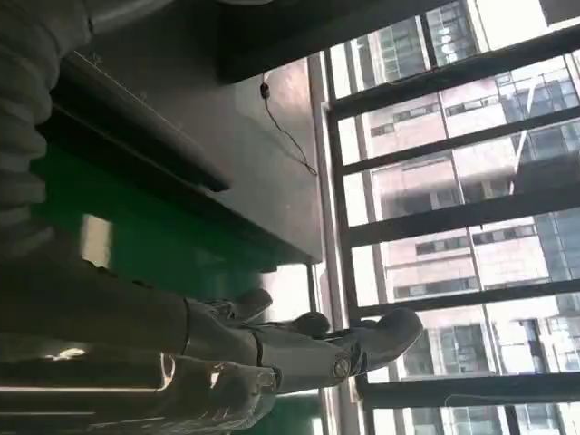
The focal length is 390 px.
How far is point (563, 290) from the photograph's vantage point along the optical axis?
2.38 metres

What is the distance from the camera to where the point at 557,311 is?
2434 mm

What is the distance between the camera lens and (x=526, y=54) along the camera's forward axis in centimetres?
283.4

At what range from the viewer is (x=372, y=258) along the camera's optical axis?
10.122 feet

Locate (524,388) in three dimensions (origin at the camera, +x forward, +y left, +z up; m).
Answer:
(2.363, -1.481, -1.082)

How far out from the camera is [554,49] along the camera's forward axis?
276.1 cm

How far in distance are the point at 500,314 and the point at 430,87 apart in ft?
5.99

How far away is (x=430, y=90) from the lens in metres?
3.13

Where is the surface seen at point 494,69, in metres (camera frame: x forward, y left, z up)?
(2.931, -1.582, 1.149)

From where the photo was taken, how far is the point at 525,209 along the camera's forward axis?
2569 millimetres

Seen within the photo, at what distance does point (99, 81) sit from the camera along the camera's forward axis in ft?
1.07

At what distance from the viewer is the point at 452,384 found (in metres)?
2.56

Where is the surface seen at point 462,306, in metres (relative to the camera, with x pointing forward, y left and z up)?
(2.690, -1.222, -0.632)
